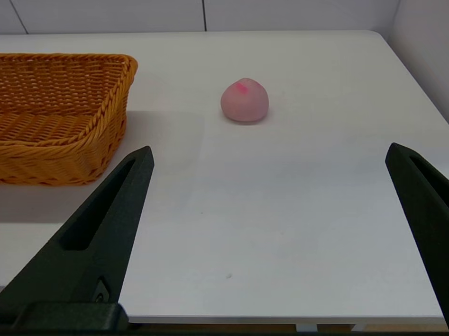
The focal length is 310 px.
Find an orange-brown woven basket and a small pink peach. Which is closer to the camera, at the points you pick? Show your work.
Orange-brown woven basket: at (31, 116), depth ≈ 44.3 cm
Small pink peach: at (244, 100), depth ≈ 39.4 cm
Comparison: 39.4 < 44.3
Closer: small pink peach
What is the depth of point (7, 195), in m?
0.343
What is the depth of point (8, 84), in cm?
42.6
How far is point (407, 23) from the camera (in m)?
0.576
